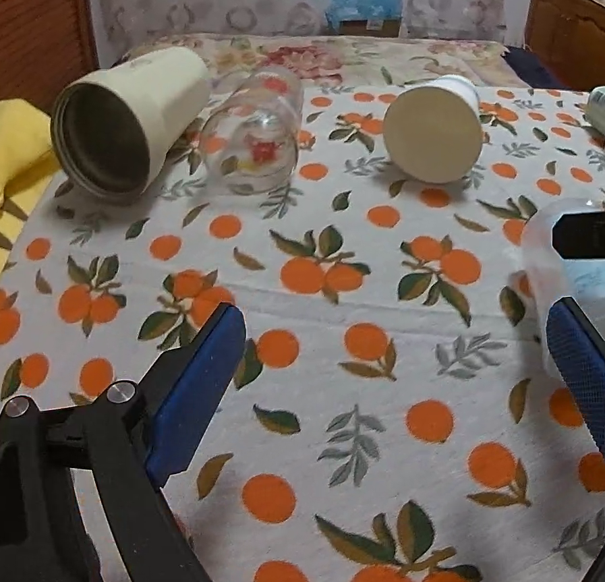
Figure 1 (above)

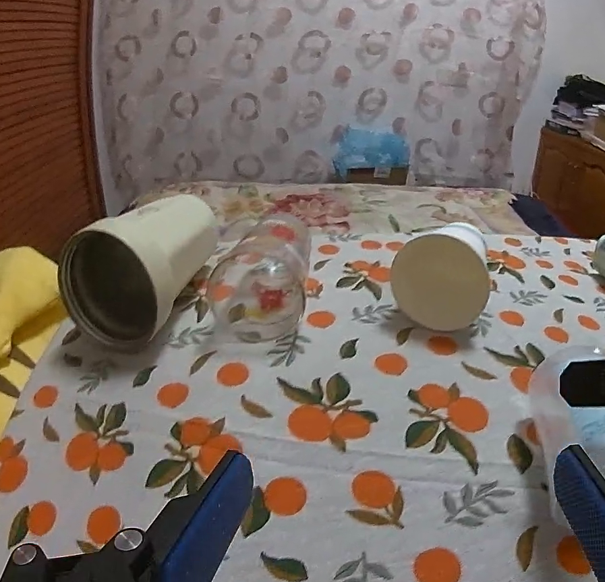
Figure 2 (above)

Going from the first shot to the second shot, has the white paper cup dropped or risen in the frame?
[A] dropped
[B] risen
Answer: A
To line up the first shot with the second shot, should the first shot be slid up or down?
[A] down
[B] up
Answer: A
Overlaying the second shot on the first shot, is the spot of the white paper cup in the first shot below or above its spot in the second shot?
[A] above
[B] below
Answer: A
